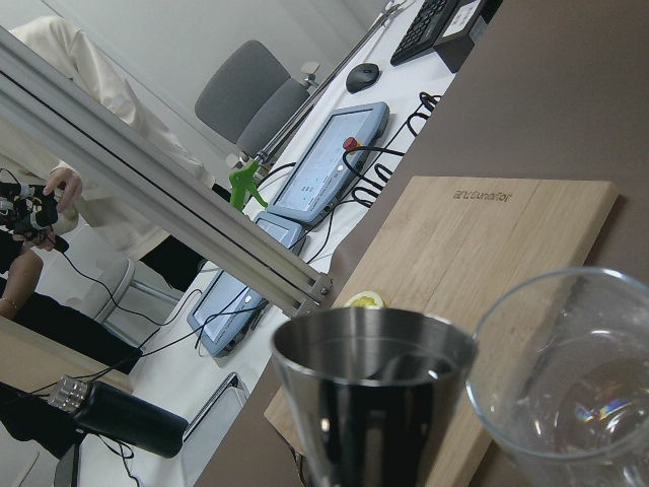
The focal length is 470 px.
From the surface at (x=197, y=404), how far is the surface at (x=63, y=316) in cm? No need to be exact. Just the number.
=> 75
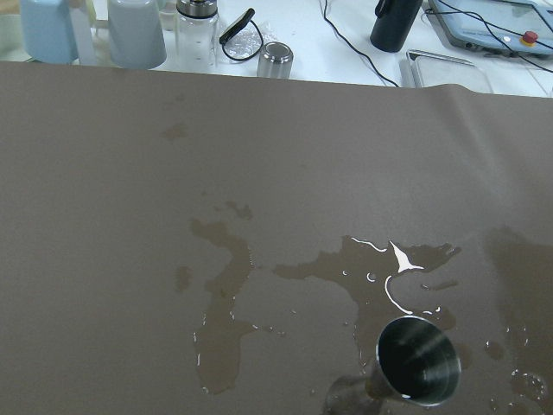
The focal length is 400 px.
From the surface at (x=495, y=197), how far is the surface at (x=314, y=300) in cm? No need to be exact. Just the number.
=> 27
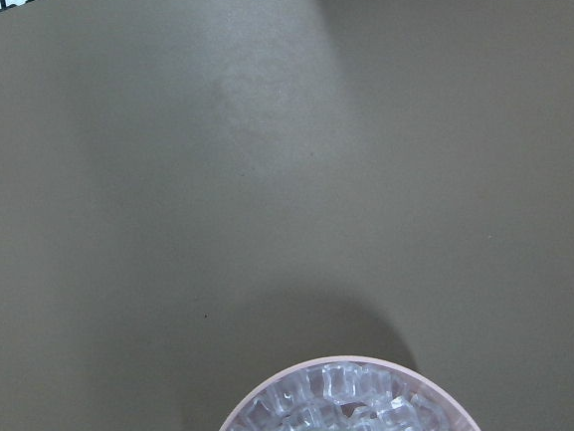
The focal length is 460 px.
From the surface at (x=179, y=77), how far is the surface at (x=425, y=122) in cm? No need to be exact. Just the number.
=> 23
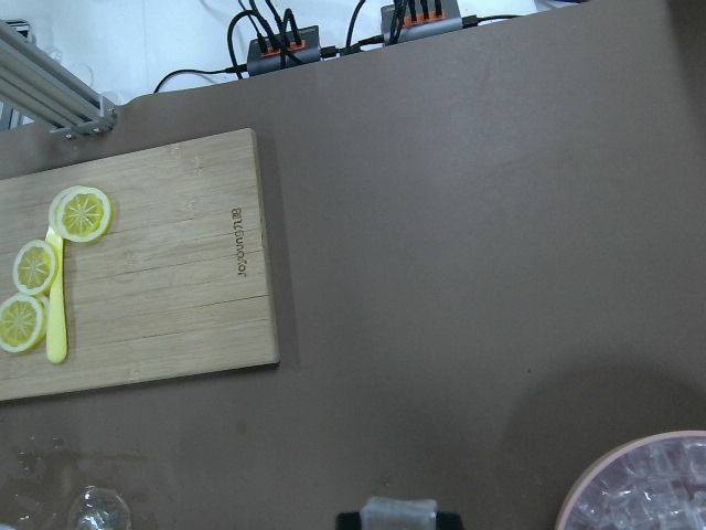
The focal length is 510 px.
From the surface at (x=340, y=328), how far is the surface at (x=106, y=146) in cm? No need to be exact. Just the number.
=> 33
